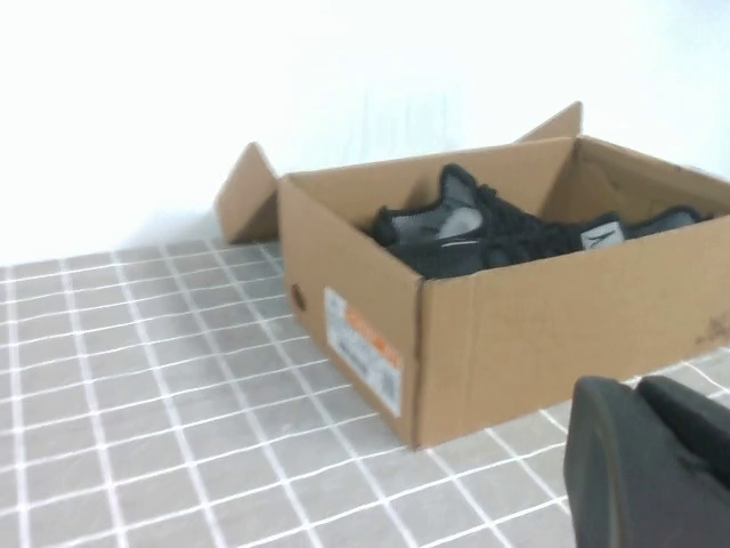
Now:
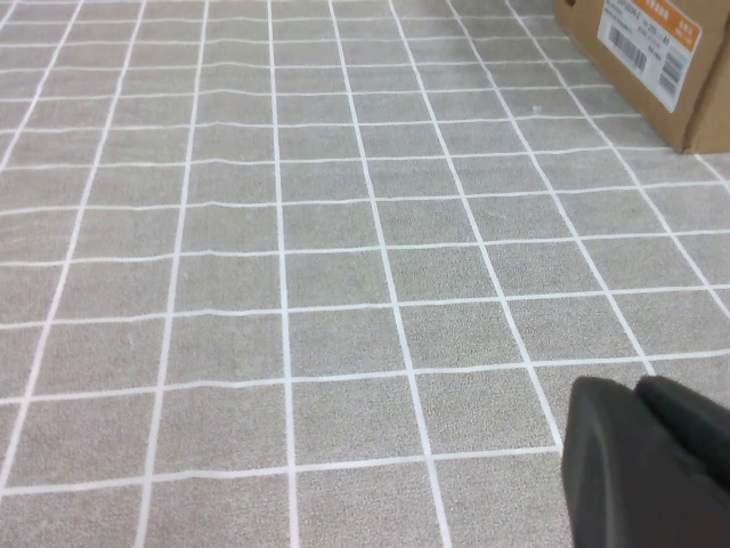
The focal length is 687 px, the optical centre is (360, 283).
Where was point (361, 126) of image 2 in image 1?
[116, 486]
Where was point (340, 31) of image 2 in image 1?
[90, 370]
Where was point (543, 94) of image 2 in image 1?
[291, 406]
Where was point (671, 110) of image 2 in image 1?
[397, 415]
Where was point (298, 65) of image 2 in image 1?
[46, 421]
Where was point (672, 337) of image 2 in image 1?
out of view
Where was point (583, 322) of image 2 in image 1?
out of view
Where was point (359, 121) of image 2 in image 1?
[114, 480]
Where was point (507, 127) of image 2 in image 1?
[261, 454]
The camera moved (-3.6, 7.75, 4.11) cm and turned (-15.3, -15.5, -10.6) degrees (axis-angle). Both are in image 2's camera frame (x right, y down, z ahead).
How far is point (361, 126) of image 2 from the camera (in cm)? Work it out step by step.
Match in image 1: (116, 486)
Lens distortion: small
Corrected for the turn = (116, 486) rotated by (15.3, 15.5, 10.6) degrees = (302, 264)
Parallax in y = 264 − 126 = 138 px
Pixels from centre = 264 − 283 = -19 px
Depth = (focal length × move down − pixels from centre × move ahead) / parallax = (687 × 7.75 − (-19) × 4.11) / 138 = (5324.25 − (-78.09)) / 138 = 5402.34 / 138 = 39.1 cm
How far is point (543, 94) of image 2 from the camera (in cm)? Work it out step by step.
Match in image 1: (291, 406)
Lens distortion: small
Corrected for the turn = (291, 406) rotated by (15.3, 15.5, 10.6) degrees = (474, 224)
Parallax in y = 224 − 94 = 130 px
Pixels from centre = 224 − 283 = -59 px
Depth = (focal length × move down − pixels from centre × move ahead) / parallax = (687 × 7.75 − (-59) × 4.11) / 130 = (5324.25 − (-242.49)) / 130 = 5566.74 / 130 = 42.8 cm
